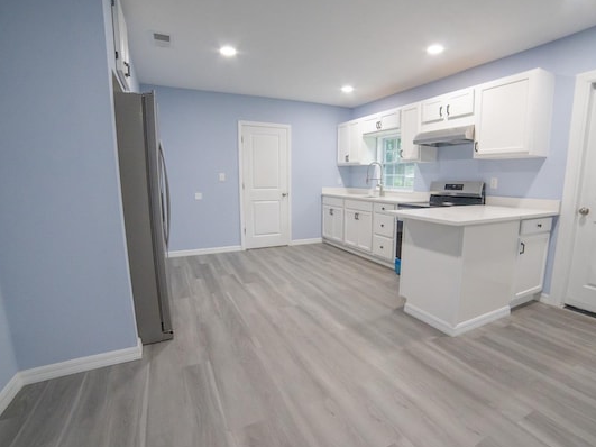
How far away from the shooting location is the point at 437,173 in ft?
12.2

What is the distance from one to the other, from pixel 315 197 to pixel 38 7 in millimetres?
4164

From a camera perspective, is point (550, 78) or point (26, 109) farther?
point (550, 78)

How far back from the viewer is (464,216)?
2.16m

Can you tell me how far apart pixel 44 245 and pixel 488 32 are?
3.61 m

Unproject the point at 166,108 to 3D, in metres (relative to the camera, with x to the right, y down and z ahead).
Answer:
(-1.84, -1.63, 4.38)

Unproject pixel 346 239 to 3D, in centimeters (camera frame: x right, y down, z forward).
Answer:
(79, 26, 470)

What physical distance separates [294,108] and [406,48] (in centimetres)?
249

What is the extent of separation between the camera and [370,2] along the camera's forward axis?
213 cm

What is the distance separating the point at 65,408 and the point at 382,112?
4415 mm

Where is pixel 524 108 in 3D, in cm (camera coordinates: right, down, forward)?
(204, -103, 250)

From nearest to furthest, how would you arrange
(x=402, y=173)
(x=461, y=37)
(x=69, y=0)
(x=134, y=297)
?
(x=69, y=0), (x=134, y=297), (x=461, y=37), (x=402, y=173)

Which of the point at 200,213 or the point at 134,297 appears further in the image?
the point at 200,213

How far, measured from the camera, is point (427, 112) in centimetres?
346

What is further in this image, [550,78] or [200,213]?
[200,213]

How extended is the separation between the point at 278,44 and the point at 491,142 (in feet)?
7.51

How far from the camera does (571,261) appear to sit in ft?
8.23

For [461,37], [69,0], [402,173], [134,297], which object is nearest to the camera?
[69,0]

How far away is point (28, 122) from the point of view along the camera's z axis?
1699mm

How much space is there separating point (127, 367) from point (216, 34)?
2.75 meters

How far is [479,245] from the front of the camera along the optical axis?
2132 millimetres

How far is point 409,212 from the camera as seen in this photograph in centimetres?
233

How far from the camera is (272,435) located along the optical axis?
1.40 metres
